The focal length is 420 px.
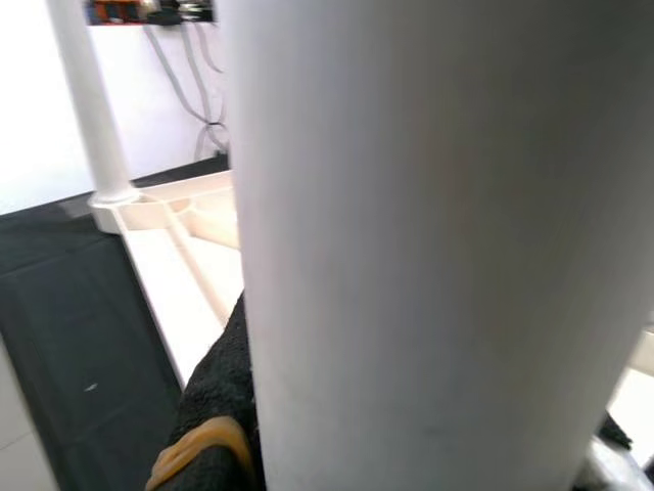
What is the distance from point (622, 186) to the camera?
4.2cm

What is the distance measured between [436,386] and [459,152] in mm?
29

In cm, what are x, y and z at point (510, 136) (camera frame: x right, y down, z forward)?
(1.8, -1.0, 4.0)

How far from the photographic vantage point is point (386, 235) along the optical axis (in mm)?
45

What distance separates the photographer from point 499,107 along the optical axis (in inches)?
1.55

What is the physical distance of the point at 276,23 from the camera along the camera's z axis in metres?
0.042

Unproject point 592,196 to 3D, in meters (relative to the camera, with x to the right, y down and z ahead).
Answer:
(0.027, -0.005, 0.042)

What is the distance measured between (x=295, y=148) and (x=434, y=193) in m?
0.016

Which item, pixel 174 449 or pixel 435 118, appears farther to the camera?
pixel 174 449

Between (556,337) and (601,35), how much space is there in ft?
0.106

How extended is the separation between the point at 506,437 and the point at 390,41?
5.1cm

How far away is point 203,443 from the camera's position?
2.42 inches

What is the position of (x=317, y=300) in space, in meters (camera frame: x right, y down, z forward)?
(-0.001, 0.007, 0.052)

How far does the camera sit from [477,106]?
3.9 centimetres

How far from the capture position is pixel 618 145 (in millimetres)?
40

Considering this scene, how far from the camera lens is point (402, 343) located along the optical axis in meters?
0.050

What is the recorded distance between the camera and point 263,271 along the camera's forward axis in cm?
5.6

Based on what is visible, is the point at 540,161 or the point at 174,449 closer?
the point at 540,161

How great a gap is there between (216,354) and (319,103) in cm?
4.9

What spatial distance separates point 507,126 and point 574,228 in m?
0.014
